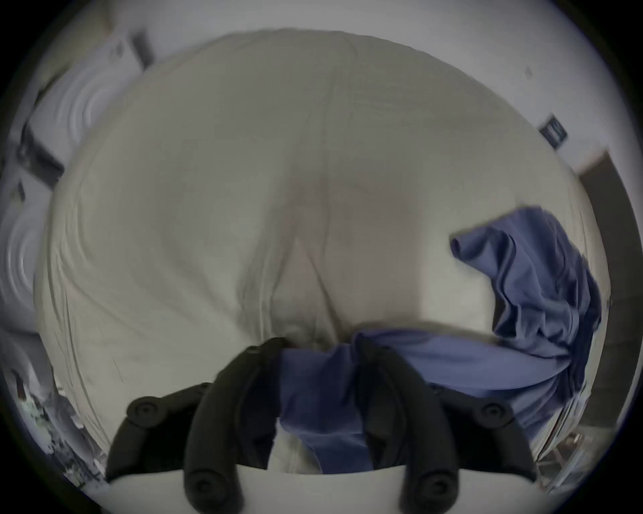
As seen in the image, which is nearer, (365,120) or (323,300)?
(323,300)

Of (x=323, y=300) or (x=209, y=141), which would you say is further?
(x=209, y=141)

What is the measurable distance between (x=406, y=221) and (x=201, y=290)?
15.5 centimetres

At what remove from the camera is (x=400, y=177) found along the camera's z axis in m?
0.136

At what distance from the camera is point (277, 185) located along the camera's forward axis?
132mm

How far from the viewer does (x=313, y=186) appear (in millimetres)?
132

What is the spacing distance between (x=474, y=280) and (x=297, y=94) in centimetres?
25.6

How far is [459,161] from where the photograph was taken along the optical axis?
14.5 cm

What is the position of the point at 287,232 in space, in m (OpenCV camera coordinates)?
(-0.023, -0.017, 0.125)

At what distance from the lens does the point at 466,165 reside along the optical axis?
14.5cm

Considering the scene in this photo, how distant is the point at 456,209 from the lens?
0.132m

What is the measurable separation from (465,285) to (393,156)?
0.395 feet

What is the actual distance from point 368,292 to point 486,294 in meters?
0.106

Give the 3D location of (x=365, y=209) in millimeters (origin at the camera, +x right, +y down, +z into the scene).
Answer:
(31, -34, 129)

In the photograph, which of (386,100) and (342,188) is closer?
(342,188)

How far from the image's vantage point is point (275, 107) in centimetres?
15.6

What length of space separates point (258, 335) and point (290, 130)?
16.9cm

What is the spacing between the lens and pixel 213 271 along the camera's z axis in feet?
0.392

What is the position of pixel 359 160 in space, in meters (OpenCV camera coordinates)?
(0.030, -0.079, 0.139)

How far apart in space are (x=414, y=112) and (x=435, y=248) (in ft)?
0.551

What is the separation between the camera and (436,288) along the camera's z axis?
0.385 ft
